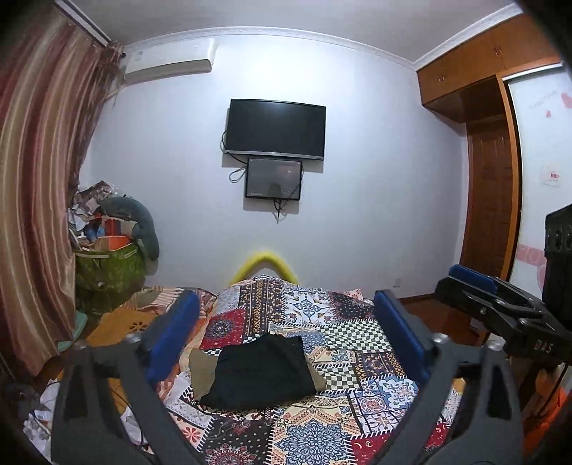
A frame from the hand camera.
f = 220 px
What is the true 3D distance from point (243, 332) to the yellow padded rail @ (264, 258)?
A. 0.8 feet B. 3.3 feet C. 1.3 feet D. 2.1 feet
B
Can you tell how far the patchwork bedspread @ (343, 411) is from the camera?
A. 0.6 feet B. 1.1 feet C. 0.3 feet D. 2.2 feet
B
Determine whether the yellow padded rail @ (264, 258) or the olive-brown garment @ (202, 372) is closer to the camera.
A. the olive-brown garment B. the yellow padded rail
A
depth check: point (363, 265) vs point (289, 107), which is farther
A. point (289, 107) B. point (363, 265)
B
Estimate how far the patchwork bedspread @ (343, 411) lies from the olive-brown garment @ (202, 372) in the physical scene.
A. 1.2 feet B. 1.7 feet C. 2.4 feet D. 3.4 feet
A
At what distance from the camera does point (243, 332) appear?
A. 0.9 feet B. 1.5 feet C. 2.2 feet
C
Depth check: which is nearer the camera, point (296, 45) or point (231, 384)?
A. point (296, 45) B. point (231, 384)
B
